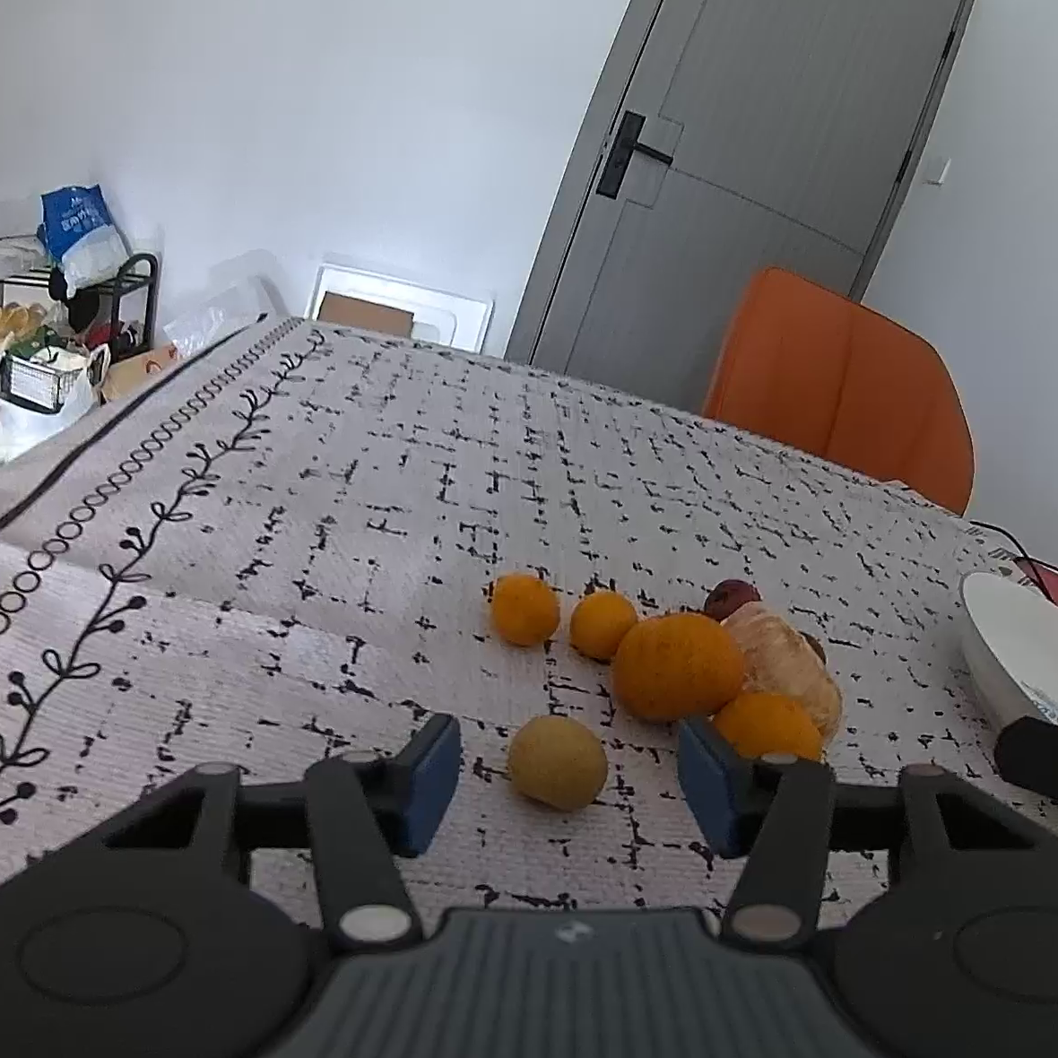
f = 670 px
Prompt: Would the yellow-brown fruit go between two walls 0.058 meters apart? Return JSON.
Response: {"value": true}

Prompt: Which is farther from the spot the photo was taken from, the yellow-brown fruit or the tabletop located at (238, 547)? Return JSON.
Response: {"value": "tabletop"}

